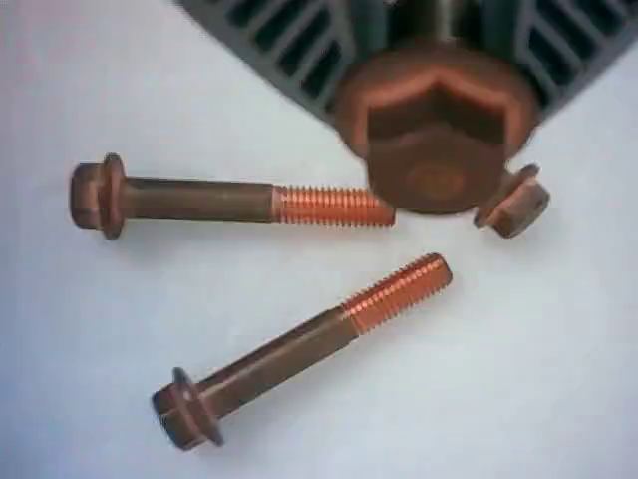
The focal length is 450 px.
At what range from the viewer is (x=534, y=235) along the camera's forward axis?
0.753ft

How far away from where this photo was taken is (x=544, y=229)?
0.750ft

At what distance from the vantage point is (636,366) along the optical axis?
23.2cm

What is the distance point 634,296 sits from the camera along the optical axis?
22.8cm

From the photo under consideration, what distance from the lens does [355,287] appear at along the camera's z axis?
23.3 centimetres

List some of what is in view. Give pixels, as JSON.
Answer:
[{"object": "bolt", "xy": [436, 130]}]

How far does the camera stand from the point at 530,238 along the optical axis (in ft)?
0.755
